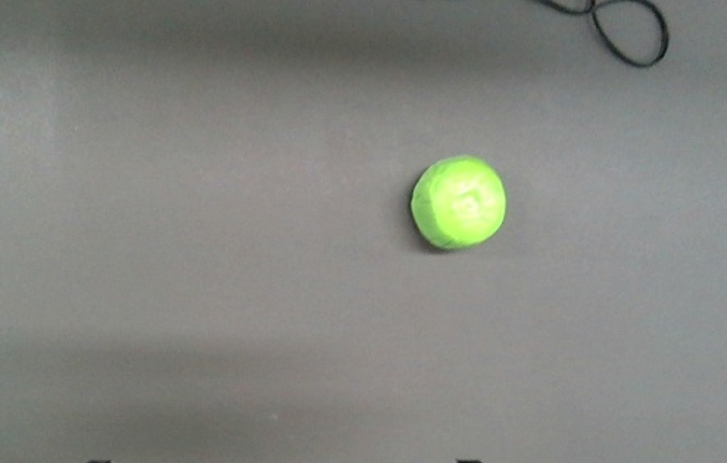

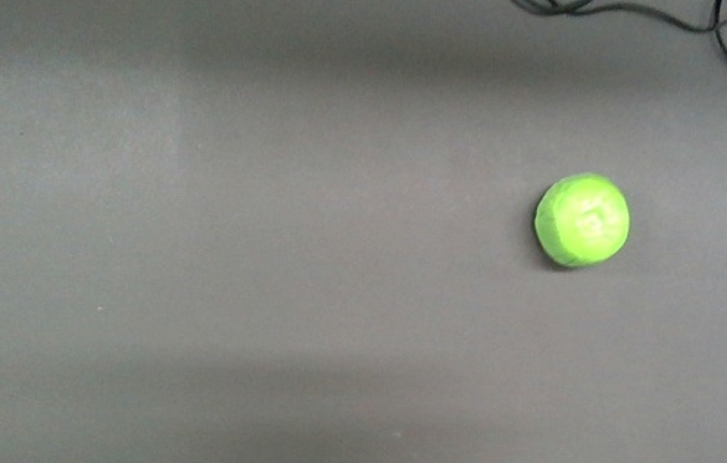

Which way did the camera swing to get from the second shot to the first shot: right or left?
right
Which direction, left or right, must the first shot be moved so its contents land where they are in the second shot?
right
